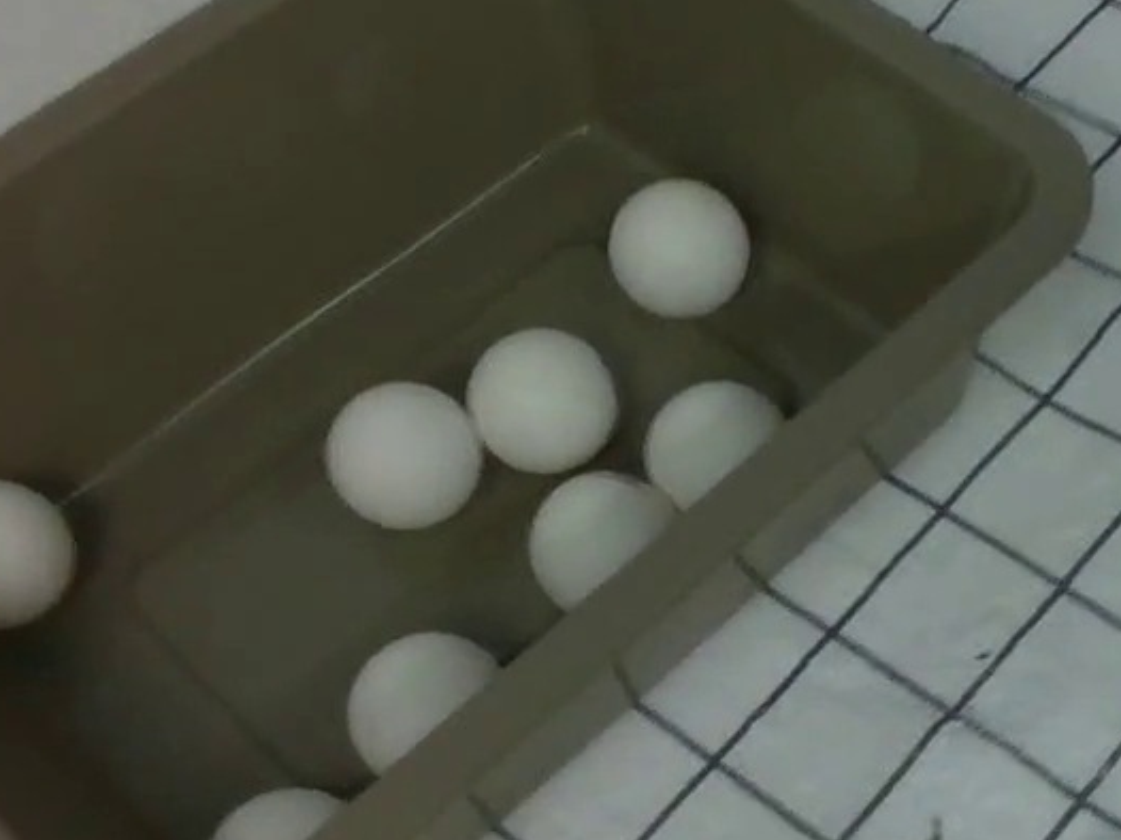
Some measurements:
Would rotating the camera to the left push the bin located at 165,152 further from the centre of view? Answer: no
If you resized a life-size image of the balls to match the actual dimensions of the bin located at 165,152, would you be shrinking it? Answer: no
